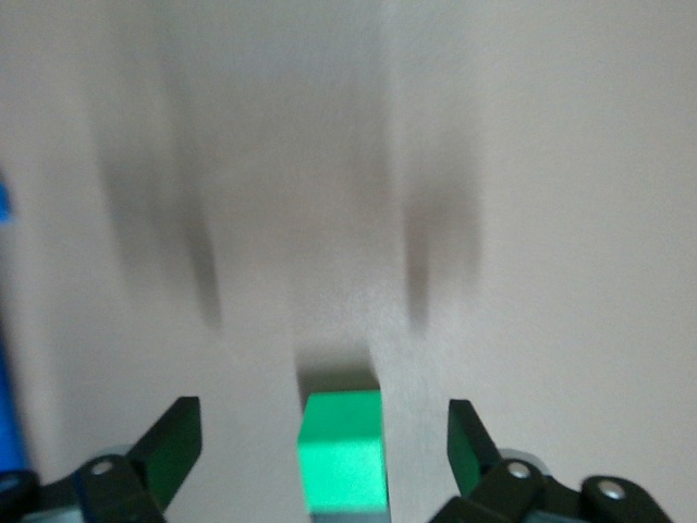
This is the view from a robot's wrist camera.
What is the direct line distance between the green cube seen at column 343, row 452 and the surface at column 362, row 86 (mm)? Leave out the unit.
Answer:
147
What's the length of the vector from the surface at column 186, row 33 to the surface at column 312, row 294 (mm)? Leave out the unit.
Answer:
121
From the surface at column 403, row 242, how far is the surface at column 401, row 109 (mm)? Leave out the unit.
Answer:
56
